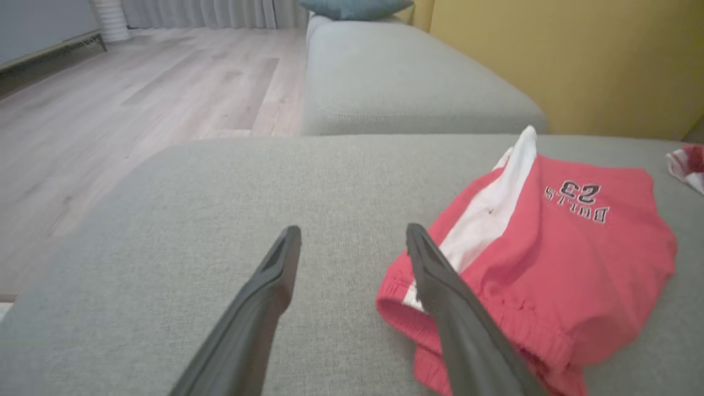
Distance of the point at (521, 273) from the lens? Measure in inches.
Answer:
6.5 inches
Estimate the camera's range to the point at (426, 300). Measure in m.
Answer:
0.082 meters
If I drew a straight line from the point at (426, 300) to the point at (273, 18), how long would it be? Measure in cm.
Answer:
377.9 centimeters
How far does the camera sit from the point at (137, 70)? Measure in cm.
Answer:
175.8 centimeters
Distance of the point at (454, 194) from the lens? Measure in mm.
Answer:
281 millimeters
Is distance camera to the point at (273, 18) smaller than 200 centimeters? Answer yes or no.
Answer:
no
